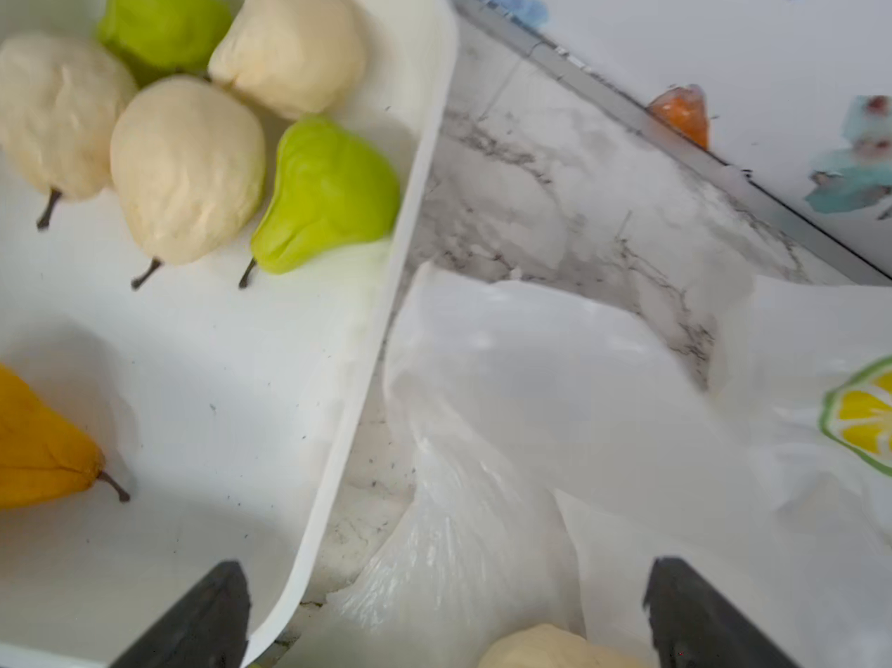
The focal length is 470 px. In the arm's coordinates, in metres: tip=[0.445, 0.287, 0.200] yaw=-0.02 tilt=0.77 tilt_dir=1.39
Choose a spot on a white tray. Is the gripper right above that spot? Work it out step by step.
White tray: pixel (211, 379)
Where the gripper would land: (389, 515)
Error right in the picture ≈ -0.104 m
Error up in the picture ≈ 0.068 m
Picture right, in the arm's axes = (cos(yaw), sin(yaw)) = (cos(-0.02), sin(-0.02)) = (1.000, -0.020)
Picture up, in the arm's axes = (-sin(yaw), cos(yaw)) = (0.020, 1.000)
Move = error right · picture right + error up · picture up = -0.104 · (1.000, -0.020) + 0.068 · (0.020, 1.000) = (-0.103, 0.070) m
Target = tip + move = (0.445, 0.287) + (-0.103, 0.070) = (0.342, 0.357) m
Distance to move = √((-0.103)² + 0.070²) = 0.125 m
Lined up (within 0.02 m)? 0.125 ≥ 0.02, so no
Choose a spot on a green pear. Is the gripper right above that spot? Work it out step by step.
Green pear: pixel (337, 186)
Where the gripper would land: (389, 515)
Error right in the picture ≈ -0.036 m
Error up in the picture ≈ 0.152 m
Picture right, in the arm's axes = (cos(yaw), sin(yaw)) = (cos(-0.02), sin(-0.02)) = (1.000, -0.020)
Picture up, in the arm's axes = (-sin(yaw), cos(yaw)) = (0.020, 1.000)
Move = error right · picture right + error up · picture up = -0.036 · (1.000, -0.020) + 0.152 · (0.020, 1.000) = (-0.033, 0.153) m
Target = tip + move = (0.445, 0.287) + (-0.033, 0.153) = (0.412, 0.440) m
Distance to move = √((-0.033)² + 0.153²) = 0.157 m
Lined up (within 0.02 m)? 0.157 ≥ 0.02, so no
